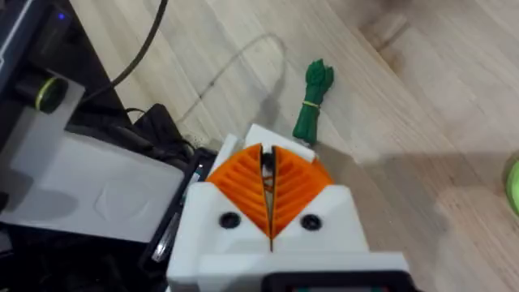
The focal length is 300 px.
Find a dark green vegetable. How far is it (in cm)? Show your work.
Position in the image: (312, 100)
Opposite edges: (302, 140), (323, 62)
Size in the image = sqrt((323 - 302)^2 + (140 - 62)^2) = 81 px
Actual size: about 9.6 cm
Distance from the camera = focal length * actual size / size in the image = 300 * 9.6 / 81 = 35.6 cm
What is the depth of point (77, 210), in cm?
17.4
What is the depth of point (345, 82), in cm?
36.8
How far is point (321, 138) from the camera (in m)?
0.375
